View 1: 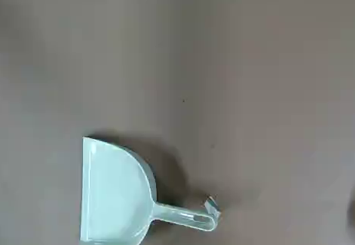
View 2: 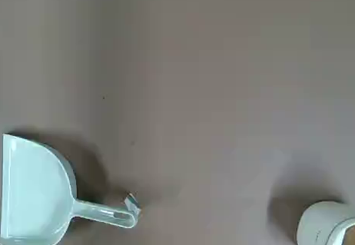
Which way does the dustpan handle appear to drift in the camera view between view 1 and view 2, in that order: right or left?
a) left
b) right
a
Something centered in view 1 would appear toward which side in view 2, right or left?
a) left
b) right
a
